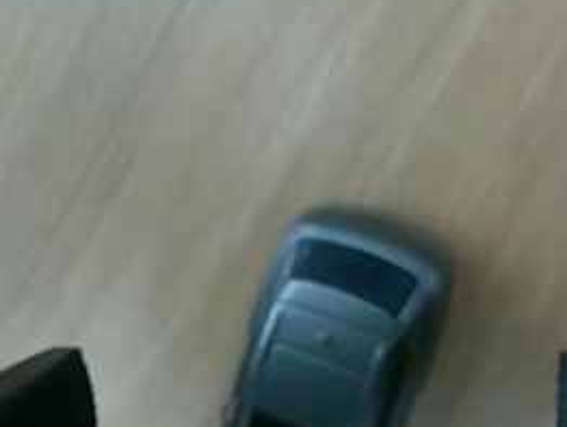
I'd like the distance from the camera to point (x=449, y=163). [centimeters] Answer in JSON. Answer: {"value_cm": 12.5}
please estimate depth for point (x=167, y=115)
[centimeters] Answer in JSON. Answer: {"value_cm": 13.6}
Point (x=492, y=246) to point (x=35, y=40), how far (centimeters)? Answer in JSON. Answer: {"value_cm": 7.9}
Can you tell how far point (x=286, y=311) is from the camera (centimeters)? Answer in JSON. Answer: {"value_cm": 12.0}
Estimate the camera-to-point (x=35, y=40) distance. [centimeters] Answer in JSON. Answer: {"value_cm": 13.9}
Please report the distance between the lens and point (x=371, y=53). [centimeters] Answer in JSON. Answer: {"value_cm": 12.4}
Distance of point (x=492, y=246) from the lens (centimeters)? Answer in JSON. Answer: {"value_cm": 12.6}
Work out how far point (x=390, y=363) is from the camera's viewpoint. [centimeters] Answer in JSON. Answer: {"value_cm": 11.7}
